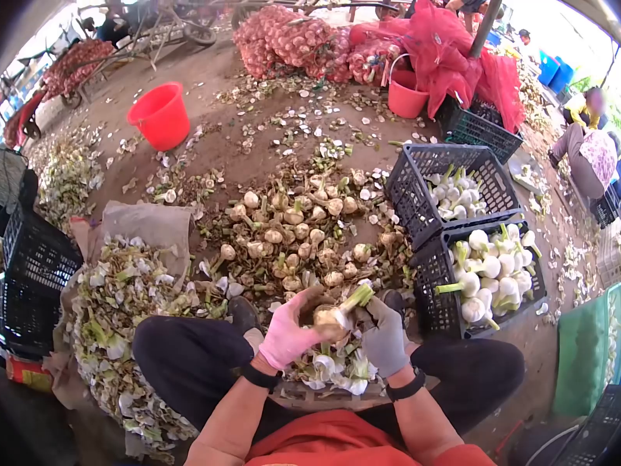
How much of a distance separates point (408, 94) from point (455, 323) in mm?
1028

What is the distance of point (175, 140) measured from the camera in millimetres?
956

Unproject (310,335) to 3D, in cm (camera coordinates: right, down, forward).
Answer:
(-0.1, 14.0, 30.5)

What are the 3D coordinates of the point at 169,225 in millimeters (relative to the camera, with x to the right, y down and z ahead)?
(-503, -25, 746)

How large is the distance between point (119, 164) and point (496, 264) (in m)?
1.71

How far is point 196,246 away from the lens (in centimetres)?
79.9

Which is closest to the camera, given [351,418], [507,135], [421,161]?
[351,418]

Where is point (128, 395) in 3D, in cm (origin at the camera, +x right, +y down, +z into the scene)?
(-59.2, 52.2, 45.4)

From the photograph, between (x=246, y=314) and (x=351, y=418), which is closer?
(x=351, y=418)

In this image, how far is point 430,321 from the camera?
2.107 ft

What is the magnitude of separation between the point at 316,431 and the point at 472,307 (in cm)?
44.4

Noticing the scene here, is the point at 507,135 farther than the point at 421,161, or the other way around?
the point at 507,135

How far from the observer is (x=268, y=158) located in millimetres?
950

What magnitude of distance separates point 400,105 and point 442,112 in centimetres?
29.1

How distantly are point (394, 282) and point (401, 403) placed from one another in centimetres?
49.8

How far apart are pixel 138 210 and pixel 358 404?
99.6 centimetres

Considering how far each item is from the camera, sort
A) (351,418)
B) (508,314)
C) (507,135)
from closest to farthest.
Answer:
(351,418)
(508,314)
(507,135)

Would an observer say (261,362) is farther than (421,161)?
No

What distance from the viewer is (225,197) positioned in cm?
87.6

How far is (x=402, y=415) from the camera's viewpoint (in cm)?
26.7

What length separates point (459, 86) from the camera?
77.0 centimetres

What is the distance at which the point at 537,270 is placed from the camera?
537 millimetres

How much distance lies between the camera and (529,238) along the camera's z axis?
54.2 cm
